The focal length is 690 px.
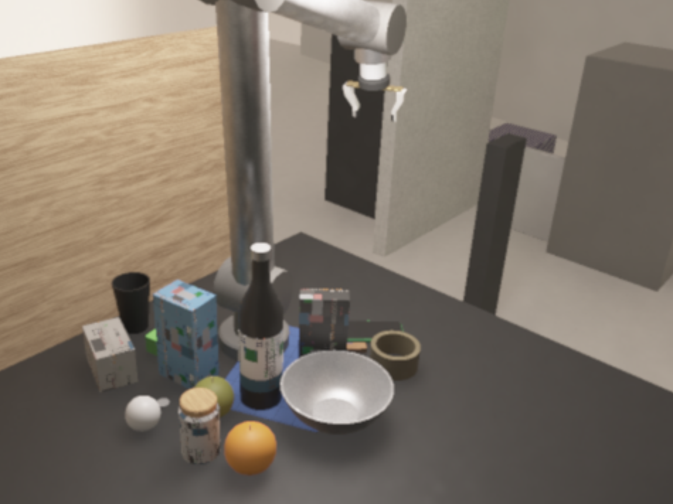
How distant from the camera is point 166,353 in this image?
4.089 feet

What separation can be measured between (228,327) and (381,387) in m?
0.338

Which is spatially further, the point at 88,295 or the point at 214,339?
the point at 88,295

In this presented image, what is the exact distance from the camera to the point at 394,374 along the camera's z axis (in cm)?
129.7

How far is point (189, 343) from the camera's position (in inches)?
47.19

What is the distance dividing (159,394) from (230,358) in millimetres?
158

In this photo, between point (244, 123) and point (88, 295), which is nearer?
point (244, 123)

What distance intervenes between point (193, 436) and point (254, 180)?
42.4 centimetres

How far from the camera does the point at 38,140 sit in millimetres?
1365

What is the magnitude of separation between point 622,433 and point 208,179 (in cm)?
110.3

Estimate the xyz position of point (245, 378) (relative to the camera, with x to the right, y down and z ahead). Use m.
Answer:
(-0.155, 0.217, 1.187)

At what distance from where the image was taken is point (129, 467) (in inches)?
42.52

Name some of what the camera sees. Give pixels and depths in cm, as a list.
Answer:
- jar (199, 426): 105.0 cm
- box (109, 354): 120.9 cm
- bowl (336, 391): 125.4 cm

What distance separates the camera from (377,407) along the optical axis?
119.8 centimetres

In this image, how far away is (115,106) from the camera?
1.474 metres

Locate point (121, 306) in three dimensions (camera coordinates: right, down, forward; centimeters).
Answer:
(-42.4, 10.7, 135.5)

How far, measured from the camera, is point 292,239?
1.791 m

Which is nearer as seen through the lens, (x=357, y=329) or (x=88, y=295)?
(x=357, y=329)
